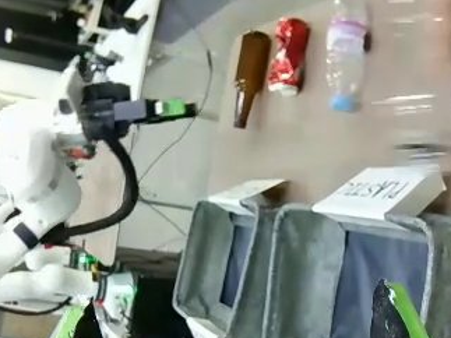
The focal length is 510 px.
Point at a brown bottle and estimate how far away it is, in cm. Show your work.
Pixel: (250, 76)
Edges: (241, 127), (258, 32)
Apparent size = sqrt((258 - 241)^2 + (127 - 32)^2) = 97 px
Physical size: about 19.4 cm
Distance from the camera = focal length * physical size / apparent size = 510 * 19.4 / 97 = 102.0 cm
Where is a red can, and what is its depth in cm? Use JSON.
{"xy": [285, 80], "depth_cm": 83.7}
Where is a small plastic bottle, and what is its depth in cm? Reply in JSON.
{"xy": [346, 34], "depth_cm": 68.6}
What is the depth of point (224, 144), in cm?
111.0
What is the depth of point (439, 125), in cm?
56.0
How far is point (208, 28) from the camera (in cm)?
365.5
